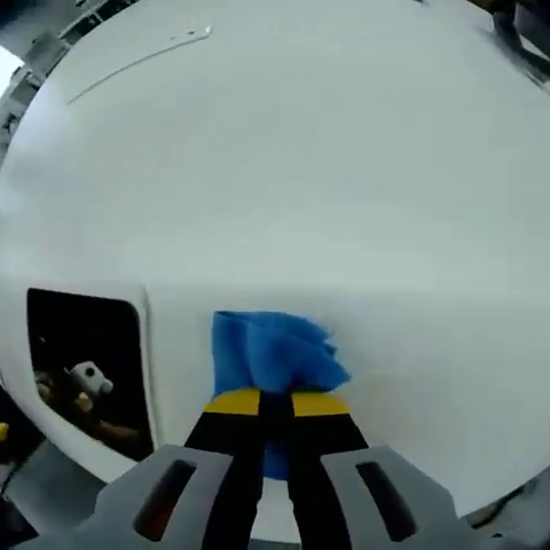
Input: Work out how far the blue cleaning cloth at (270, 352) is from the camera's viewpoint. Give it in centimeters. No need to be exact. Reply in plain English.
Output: Seen from the camera, the blue cleaning cloth at (270, 352) lies at a depth of 10 cm.
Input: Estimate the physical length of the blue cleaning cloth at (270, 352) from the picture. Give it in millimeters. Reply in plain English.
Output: At its longest, the blue cleaning cloth at (270, 352) measures roughly 60 mm.
